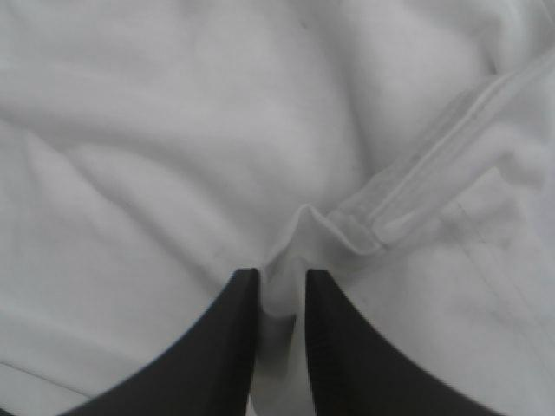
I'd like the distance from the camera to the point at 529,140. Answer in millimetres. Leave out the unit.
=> 120
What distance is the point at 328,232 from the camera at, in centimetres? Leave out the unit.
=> 14.1
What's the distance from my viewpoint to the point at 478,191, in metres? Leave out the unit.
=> 0.127
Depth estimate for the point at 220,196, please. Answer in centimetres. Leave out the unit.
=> 17.1
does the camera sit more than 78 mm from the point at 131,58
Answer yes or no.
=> yes
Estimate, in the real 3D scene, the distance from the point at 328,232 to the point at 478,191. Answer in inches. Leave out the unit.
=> 1.8
